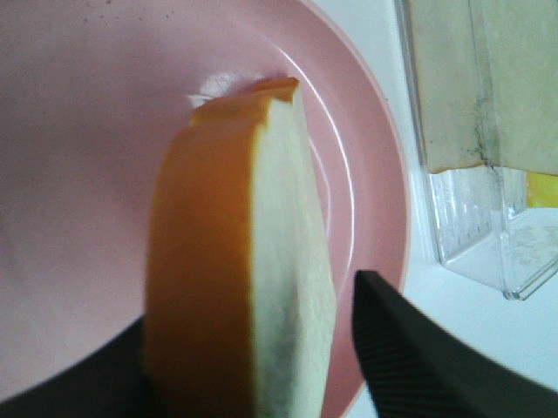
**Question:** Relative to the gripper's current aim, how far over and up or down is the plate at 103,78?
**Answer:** Move the gripper 0.059 m left and 0.055 m up.

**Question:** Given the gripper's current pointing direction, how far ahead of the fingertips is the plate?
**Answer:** Still 0.053 m.

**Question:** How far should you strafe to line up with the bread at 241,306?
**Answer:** 0.006 m left, roughly.

